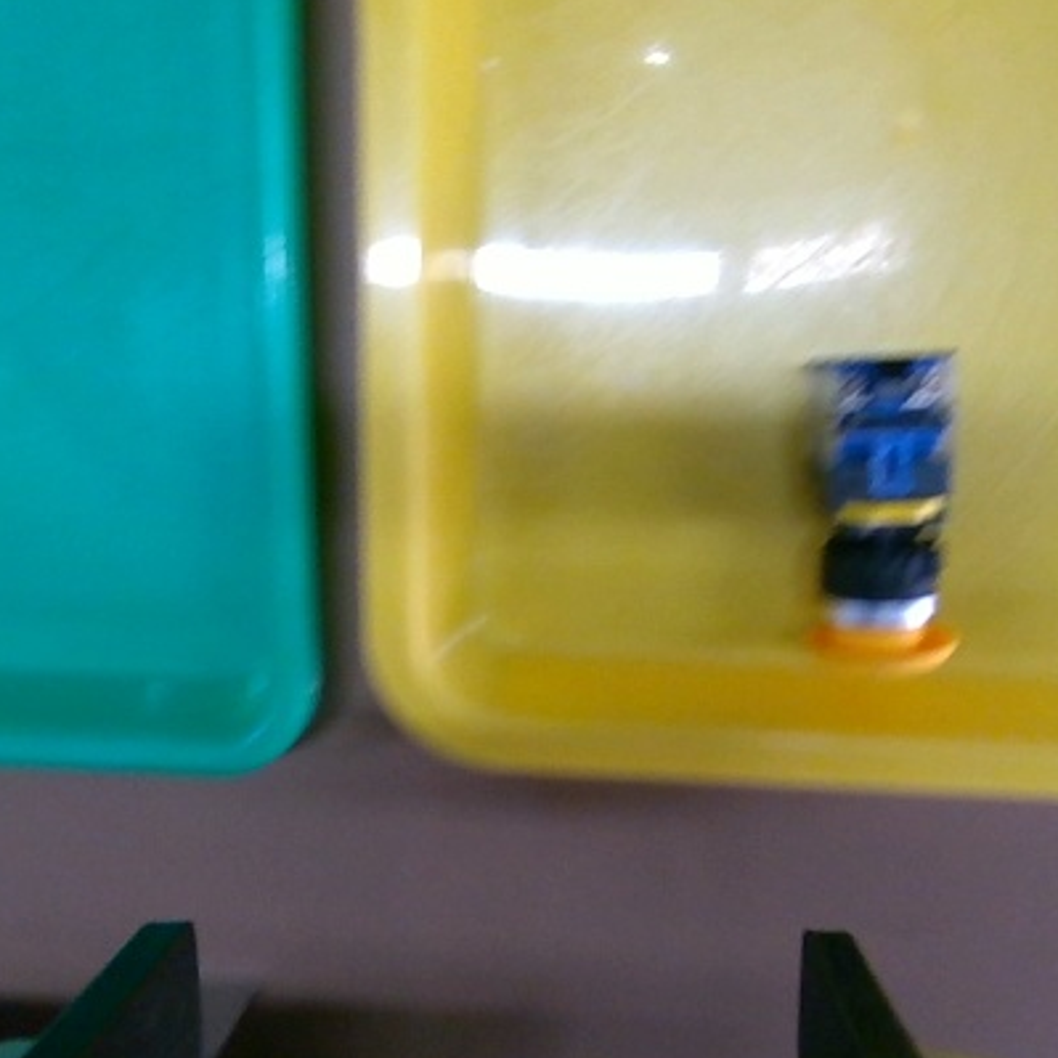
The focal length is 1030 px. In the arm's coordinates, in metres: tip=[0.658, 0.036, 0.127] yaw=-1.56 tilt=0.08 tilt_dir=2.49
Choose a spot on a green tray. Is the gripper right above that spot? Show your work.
Green tray: pixel (19, 526)
Where the gripper would land: (552, 735)
Error right in the picture ≈ -0.154 m
Error up in the picture ≈ 0.053 m
Picture right, in the arm's axes = (cos(yaw), sin(yaw)) = (cos(-1.56), sin(-1.56)) = (0.011, -1.000)
Picture up, in the arm's axes = (-sin(yaw), cos(yaw)) = (1.000, 0.011)
Move = error right · picture right + error up · picture up = -0.154 · (0.011, -1.000) + 0.053 · (1.000, 0.011) = (0.051, 0.155) m
Goal = tip + move = (0.658, 0.036) + (0.051, 0.155) = (0.709, 0.191) m
Length of the move = √(0.051² + 0.155²) = 0.163 m
Lined up (within 0.02 m)? 0.163 ≥ 0.02, so no
